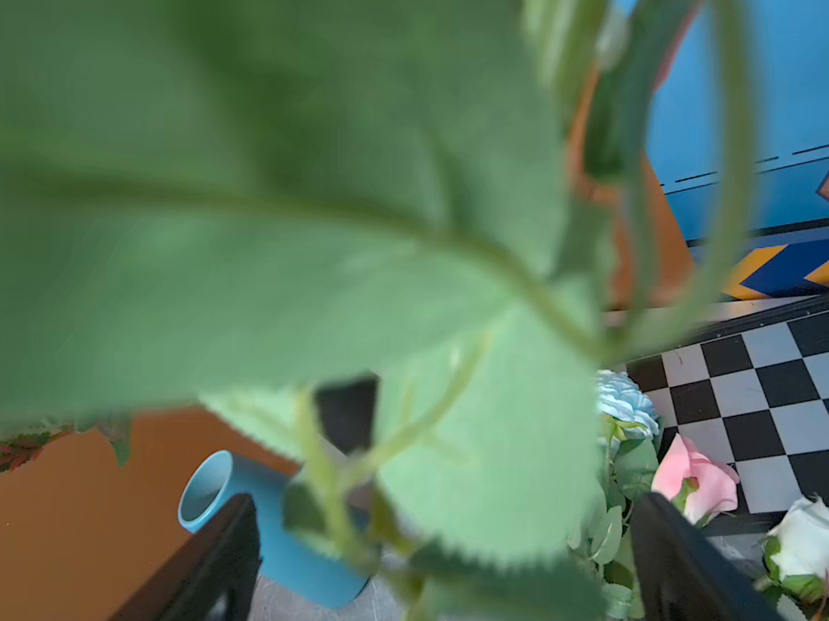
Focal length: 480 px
The straight-line distance between the gripper tips and the pink rose @ x=711, y=494 is 33.1 cm.
